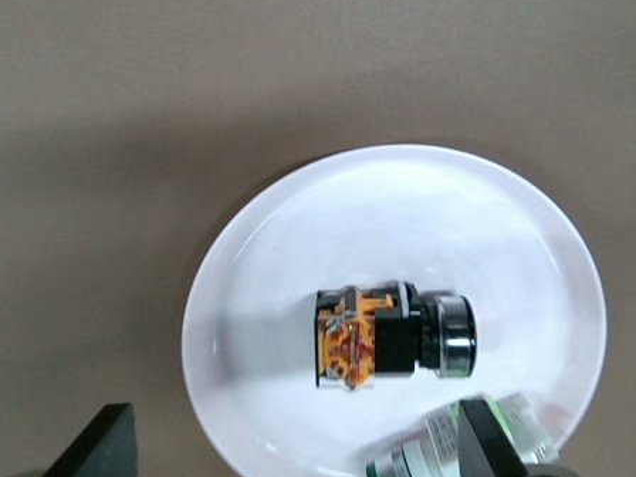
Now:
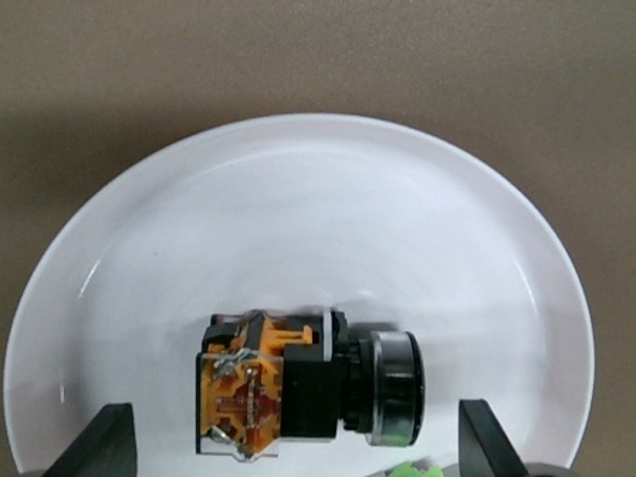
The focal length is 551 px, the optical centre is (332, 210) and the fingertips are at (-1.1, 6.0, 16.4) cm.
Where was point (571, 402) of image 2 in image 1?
[590, 341]
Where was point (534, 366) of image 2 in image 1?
[560, 318]
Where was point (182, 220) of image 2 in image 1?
[293, 224]
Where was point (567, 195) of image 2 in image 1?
[579, 186]
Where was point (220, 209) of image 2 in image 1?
[320, 215]
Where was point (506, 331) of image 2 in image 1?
[536, 291]
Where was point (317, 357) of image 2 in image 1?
[398, 315]
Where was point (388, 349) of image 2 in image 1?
[448, 309]
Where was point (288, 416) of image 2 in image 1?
[380, 358]
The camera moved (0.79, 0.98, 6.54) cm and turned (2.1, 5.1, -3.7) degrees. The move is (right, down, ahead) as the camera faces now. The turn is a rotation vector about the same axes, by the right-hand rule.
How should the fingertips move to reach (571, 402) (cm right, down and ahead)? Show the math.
Same point in image 1: (590, 341)
Lens distortion: small
With the camera's turn undone = (590, 341) rotated by (-2.1, -5.1, 3.7) degrees = (525, 372)
Parallax in x = 525 - 571 = -46 px
Pixels from centre = 525 - 332 = 193 px
Depth = (focal length * move right - pixels from centre * move ahead) / parallax = (551 * 0.79 - 193 * 6.54) / (-46) = (435.29 - 1262.22) / (-46) = -826.93 / (-46) = 18.0 cm
Right of the camera = (x - centre x) * depth / focal length = (571 - 332) * 18.0 / 551 = 7.8 cm
Down from the camera = (y - centre y) * depth / focal length = (402 - 210) * 18.0 / 551 = 6.3 cm
Offset = (right, down, depth) - fingertips = (7.8, 6.3, 18.0) - (-1.1, 6.0, 16.4) = (8.9, 0.3, 1.6) cm
Would closing now pinch that exact spot? no
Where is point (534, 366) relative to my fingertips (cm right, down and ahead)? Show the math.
Same point in image 1: (560, 318)
Lens distortion: small
With the camera's turn undone = (560, 318) rotated by (-2.1, -5.1, 3.7) degrees = (498, 348)
Parallax in x = 498 - 534 = -36 px
Pixels from centre = 498 - 332 = 166 px
Depth = (focal length * move right - pixels from centre * move ahead) / parallax = (551 * 0.79 - 166 * 6.54) / (-36) = (435.29 - 1085.64) / (-36) = -650.35 / (-36) = 18.1 cm
Right of the camera = (x - centre x) * depth / focal length = (534 - 332) * 18.1 / 551 = 6.6 cm
Down from the camera = (y - centre y) * depth / focal length = (366 - 210) * 18.1 / 551 = 5.1 cm
Offset = (right, down, depth) - fingertips = (6.6, 5.1, 18.1) - (-1.1, 6.0, 16.4) = (7.7, -0.9, 1.7) cm
Would closing now pinch that exact spot? no
